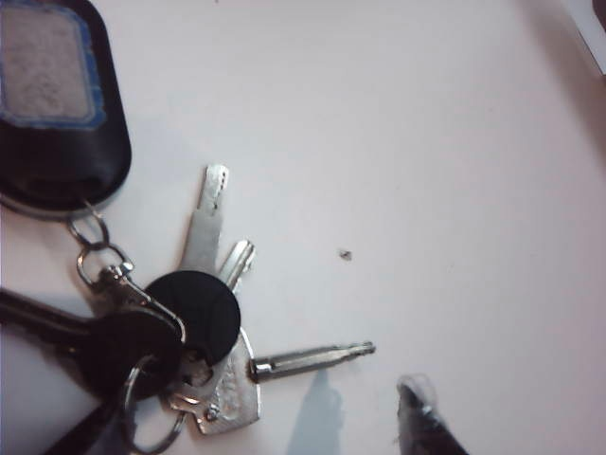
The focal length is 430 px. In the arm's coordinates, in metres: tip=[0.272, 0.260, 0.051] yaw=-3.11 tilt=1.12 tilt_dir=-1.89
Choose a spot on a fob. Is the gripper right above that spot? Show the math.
Fob: at (51, 104)
Going straight down, the gripper lands at: (217, 400)
Error right in the picture: about -0.056 m
Error up in the picture: about 0.062 m
Picture right, in the arm's axes = (cos(yaw), sin(yaw)) = (cos(-3.11), sin(-3.11)) = (-1.000, -0.032)
Picture up, in the arm's axes = (-sin(yaw), cos(yaw)) = (0.032, -1.000)
Move = error right * picture right + error up * picture up = -0.056 * (-1.000, -0.032) + 0.062 * (0.032, -1.000) = (0.058, -0.060) m
Goal = tip + move = (0.272, 0.260) + (0.058, -0.060) = (0.330, 0.200) m
Distance to move = sqrt(0.058^2 + (-0.060)^2) = 0.083 m
Lined up (within 0.02 m)? 0.083 >= 0.02, so no
